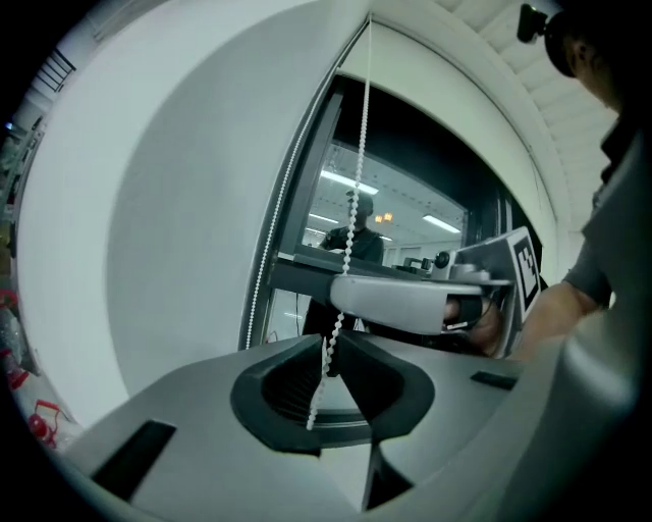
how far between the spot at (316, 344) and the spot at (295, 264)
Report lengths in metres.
They're about 0.246 m apart.

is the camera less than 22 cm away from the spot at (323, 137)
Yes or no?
no

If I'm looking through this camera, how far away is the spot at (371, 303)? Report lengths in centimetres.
Roughly 10.8 cm from the viewpoint.

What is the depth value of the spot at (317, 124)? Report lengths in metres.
Around 0.304 m.

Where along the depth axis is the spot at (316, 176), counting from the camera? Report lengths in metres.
The camera is 0.309 m from the spot at (316, 176).

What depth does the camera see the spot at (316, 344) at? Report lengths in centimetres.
The spot at (316, 344) sits about 9.1 cm away.

